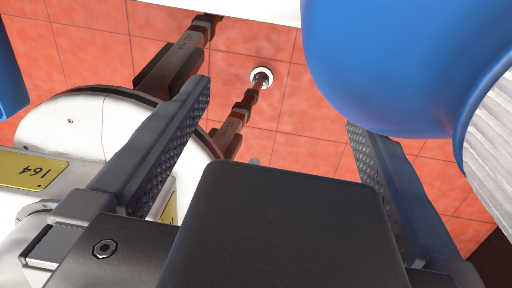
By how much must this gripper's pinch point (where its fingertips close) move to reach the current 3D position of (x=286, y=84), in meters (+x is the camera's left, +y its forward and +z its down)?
(-0.114, 1.044, -0.225)

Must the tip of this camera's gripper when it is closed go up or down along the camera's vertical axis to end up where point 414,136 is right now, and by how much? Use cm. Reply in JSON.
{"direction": "down", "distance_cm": 2.2}

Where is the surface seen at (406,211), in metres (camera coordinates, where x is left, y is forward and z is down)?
(-0.049, 0.094, 0.022)

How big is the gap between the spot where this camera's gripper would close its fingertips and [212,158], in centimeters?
25.2

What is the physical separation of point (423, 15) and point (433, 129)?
0.094 feet

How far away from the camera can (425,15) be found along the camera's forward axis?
0.061 meters

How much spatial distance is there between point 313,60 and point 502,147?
0.069 m

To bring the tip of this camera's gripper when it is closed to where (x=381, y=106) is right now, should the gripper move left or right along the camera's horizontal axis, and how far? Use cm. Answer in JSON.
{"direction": "right", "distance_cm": 2.2}

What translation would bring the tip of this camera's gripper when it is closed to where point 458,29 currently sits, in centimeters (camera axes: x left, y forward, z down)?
(-2.5, -11.1, 0.2)

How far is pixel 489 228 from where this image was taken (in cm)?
153.8

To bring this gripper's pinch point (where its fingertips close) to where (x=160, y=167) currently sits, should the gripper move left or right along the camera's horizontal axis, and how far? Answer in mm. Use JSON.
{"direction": "left", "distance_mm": 47}

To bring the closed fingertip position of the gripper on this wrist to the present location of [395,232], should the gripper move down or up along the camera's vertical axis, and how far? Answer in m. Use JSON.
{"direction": "down", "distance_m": 0.053}

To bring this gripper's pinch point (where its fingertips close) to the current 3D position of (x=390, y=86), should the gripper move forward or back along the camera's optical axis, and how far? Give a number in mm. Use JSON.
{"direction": "back", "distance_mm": 93}

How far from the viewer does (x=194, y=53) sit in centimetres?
60.6

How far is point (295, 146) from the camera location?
1383 millimetres

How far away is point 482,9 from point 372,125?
50 millimetres

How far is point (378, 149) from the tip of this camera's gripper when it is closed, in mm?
64

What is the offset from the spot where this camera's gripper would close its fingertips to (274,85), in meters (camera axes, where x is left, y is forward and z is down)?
(-0.065, 1.053, -0.223)

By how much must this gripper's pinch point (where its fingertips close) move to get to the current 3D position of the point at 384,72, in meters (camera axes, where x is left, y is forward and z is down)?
(-0.019, -0.094, 0.006)

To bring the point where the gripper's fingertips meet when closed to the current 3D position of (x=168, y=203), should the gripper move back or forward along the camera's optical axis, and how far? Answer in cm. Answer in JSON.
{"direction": "forward", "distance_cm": 19.0}
